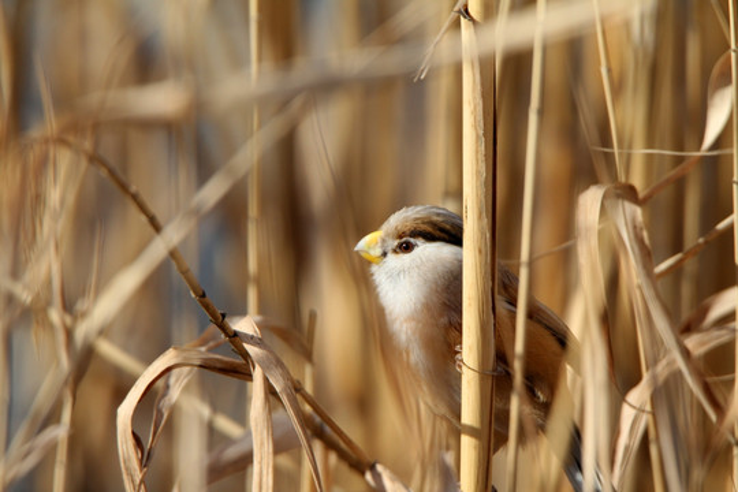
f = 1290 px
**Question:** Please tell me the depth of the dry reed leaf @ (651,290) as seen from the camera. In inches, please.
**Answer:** 13.9

